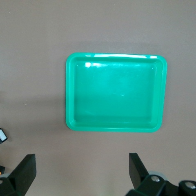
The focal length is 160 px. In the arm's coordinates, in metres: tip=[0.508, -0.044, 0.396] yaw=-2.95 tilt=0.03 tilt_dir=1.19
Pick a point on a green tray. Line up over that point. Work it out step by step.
Green tray: at (114, 129)
Spot straight below the gripper: (90, 99)
Error right in the image ≈ 0.081 m
Error up in the image ≈ -0.100 m
Image right, in the arm's axes = (cos(yaw), sin(yaw)) = (cos(-2.95), sin(-2.95)) = (-0.982, -0.190)
Image up, in the arm's axes = (-sin(yaw), cos(yaw)) = (0.190, -0.982)
Move = error right * image right + error up * image up = 0.081 * (-0.982, -0.190) + (-0.100) * (0.190, -0.982) = (-0.099, 0.083) m
Goal = tip + move = (0.508, -0.044) + (-0.099, 0.083) = (0.409, 0.039) m
Length of the move = sqrt((-0.099)^2 + 0.083^2) = 0.129 m
Lined up before the move (within 0.02 m)? 0.129 >= 0.02, so no
